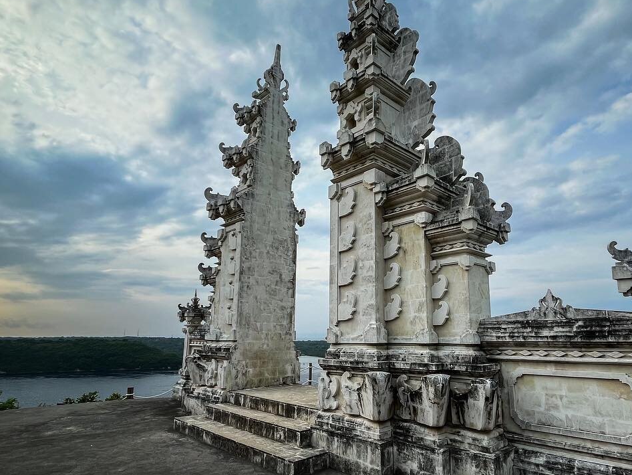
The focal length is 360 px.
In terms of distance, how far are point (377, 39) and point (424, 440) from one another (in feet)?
25.4

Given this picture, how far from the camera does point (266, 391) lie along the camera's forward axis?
33.1 feet

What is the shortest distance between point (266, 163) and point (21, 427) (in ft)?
31.8

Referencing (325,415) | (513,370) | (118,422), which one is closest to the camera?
(513,370)

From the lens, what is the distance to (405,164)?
737cm

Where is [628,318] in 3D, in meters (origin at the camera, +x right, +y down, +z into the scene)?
(4.00, 1.03, 4.05)

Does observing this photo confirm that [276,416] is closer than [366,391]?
No

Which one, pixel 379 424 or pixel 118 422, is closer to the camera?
pixel 379 424

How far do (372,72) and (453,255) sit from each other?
13.4ft

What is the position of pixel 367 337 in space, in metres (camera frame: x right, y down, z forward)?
(0.95, 1.80, 6.26)

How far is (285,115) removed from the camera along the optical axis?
1308 centimetres

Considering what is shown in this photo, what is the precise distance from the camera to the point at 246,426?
7.83m

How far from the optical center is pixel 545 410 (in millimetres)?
4672

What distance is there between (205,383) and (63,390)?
127 feet

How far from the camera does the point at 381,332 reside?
6.19m

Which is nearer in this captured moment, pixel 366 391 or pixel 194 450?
pixel 366 391

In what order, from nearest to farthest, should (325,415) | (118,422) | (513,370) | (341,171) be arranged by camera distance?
1. (513,370)
2. (325,415)
3. (341,171)
4. (118,422)

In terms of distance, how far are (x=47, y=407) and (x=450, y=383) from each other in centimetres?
1437

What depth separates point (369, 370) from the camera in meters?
5.92

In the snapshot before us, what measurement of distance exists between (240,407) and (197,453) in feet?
7.55

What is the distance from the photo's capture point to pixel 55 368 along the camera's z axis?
180 feet

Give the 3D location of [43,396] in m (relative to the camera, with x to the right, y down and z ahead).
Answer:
(-24.11, 14.49, 35.02)

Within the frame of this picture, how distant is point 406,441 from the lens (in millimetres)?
5341
